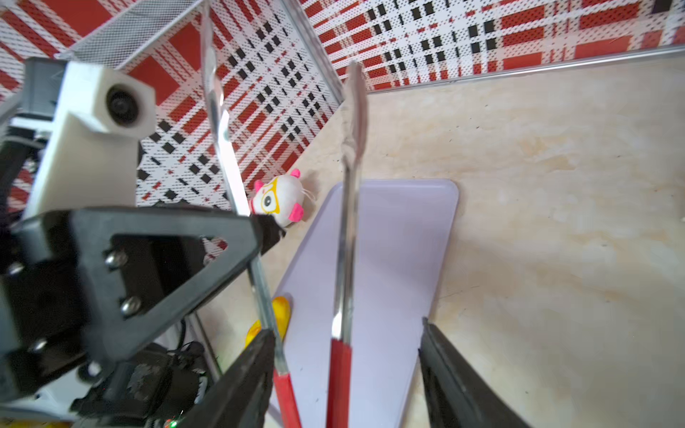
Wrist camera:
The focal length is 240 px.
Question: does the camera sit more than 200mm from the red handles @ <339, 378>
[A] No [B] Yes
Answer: [A] No

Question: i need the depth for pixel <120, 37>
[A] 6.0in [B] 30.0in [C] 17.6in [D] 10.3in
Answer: [C] 17.6in

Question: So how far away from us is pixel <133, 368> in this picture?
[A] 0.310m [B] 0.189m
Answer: [A] 0.310m

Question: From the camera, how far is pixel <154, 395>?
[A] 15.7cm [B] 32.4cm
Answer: [B] 32.4cm

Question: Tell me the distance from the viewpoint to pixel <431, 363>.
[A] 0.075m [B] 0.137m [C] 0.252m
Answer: [A] 0.075m

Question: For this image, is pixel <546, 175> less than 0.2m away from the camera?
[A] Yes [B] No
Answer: [B] No

